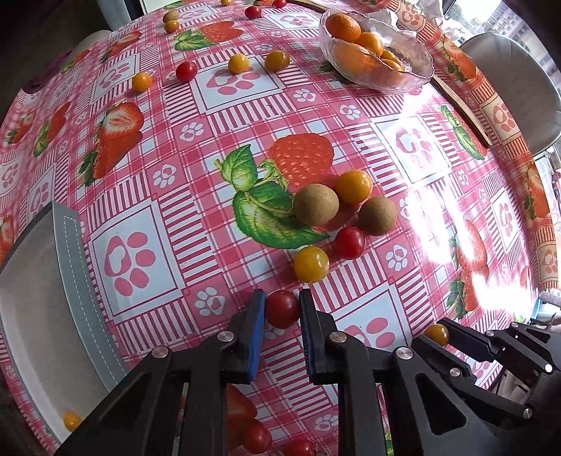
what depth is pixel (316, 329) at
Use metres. 0.085 metres
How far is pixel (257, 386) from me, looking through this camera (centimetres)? 11.9 centimetres
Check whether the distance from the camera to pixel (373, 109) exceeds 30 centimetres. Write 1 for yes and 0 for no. 0
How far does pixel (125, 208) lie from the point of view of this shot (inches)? 5.1 inches
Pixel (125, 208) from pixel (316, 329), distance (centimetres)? 15.0 centimetres
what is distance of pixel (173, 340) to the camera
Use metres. 0.119 metres
